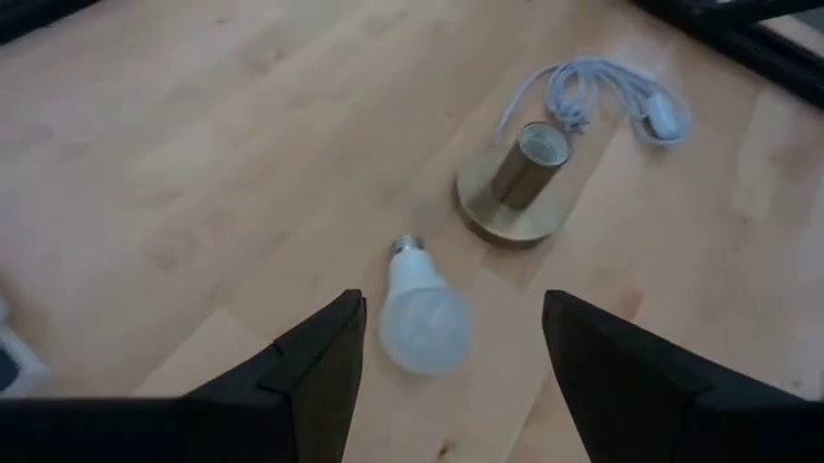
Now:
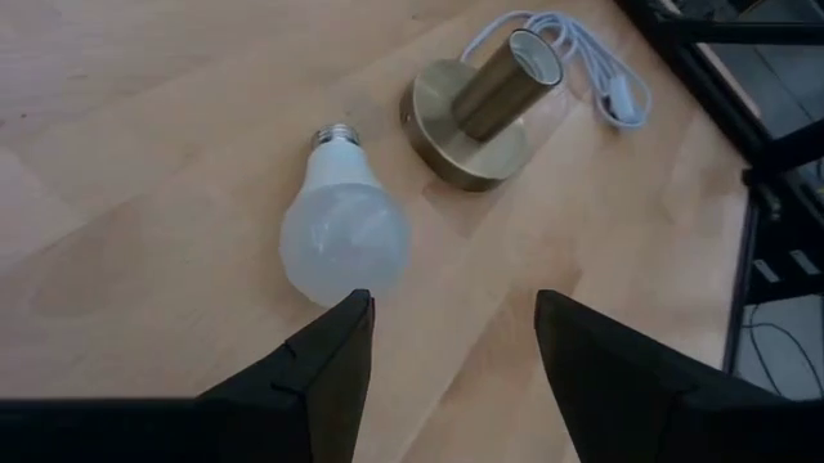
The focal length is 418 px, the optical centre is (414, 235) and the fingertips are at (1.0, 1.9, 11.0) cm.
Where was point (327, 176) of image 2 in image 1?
[402, 284]
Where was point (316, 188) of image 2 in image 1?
[395, 294]
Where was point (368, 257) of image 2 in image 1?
[440, 337]
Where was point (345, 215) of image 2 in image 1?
[419, 311]
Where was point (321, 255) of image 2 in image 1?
[407, 340]
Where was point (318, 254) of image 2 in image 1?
[405, 340]
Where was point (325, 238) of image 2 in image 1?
[409, 328]
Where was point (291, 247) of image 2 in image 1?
[389, 337]
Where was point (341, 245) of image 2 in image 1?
[422, 329]
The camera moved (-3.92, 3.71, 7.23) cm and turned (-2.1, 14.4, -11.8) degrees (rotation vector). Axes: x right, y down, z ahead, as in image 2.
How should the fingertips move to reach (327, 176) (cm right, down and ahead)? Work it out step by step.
Same point in image 1: (402, 284)
Lens distortion: small
With the camera's turn undone = (402, 284) rotated by (2.1, -14.4, 11.8) degrees = (286, 256)
Parallax in y = 256 - 176 = 80 px
Pixels from centre = 256 - 235 = 21 px
Depth = (focal length * move down - pixels from centre * move ahead) / parallax = (418 * 3.71 - 21 * 7.23) / 80 = (1550.78 - 151.83) / 80 = 1398.95 / 80 = 17.5 cm
Right of the camera = (x - centre x) * depth / focal length = (327 - 414) * 17.5 / 418 = -3.6 cm
Down from the camera = (y - centre y) * depth / focal length = (176 - 235) * 17.5 / 418 = -2.5 cm
Offset = (right, down, depth) - fingertips = (-3.6, -2.5, 17.5) - (1.0, 1.9, 11.0) = (-4.6, -4.4, 6.5) cm
If I closed now, would that point be between the fingertips? no
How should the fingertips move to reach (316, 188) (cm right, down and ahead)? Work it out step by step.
Same point in image 1: (395, 294)
Lens distortion: small
With the camera's turn undone = (395, 294) rotated by (2.1, -14.4, 11.8) degrees = (276, 264)
Parallax in y = 264 - 188 = 76 px
Pixels from centre = 264 - 235 = 29 px
Depth = (focal length * move down - pixels from centre * move ahead) / parallax = (418 * 3.71 - 29 * 7.23) / 76 = (1550.78 - 209.67) / 76 = 1341.11 / 76 = 17.6 cm
Right of the camera = (x - centre x) * depth / focal length = (316 - 414) * 17.6 / 418 = -4.1 cm
Down from the camera = (y - centre y) * depth / focal length = (188 - 235) * 17.6 / 418 = -2.0 cm
Offset = (right, down, depth) - fingertips = (-4.1, -2.0, 17.6) - (1.0, 1.9, 11.0) = (-5.1, -3.9, 6.6) cm
If I closed now, would that point be between the fingertips? no
